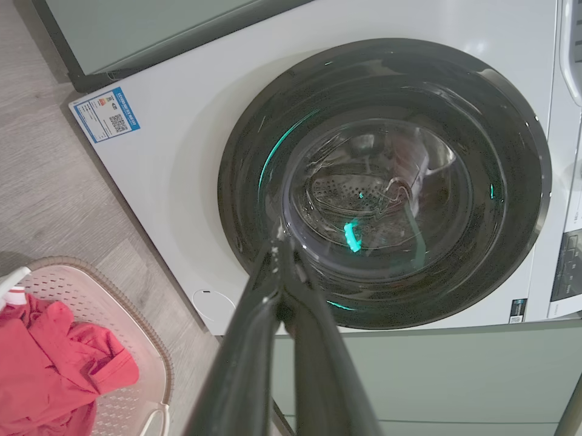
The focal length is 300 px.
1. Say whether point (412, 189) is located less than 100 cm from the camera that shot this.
Yes
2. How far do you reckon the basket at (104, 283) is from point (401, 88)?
46.6 cm
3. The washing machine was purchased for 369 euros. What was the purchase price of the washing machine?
The washing machine was purchased for 369 euros.
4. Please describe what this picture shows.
The picture shows a white front-loading washing machine with a dark round door, a pink basket holding red fabric on a wood-look floor, and a dark gripper in the foreground.
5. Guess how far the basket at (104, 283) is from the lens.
39.4 cm
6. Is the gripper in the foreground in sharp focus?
No, the dark gripper in the foreground appears blurred.
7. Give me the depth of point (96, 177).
58.6 cm
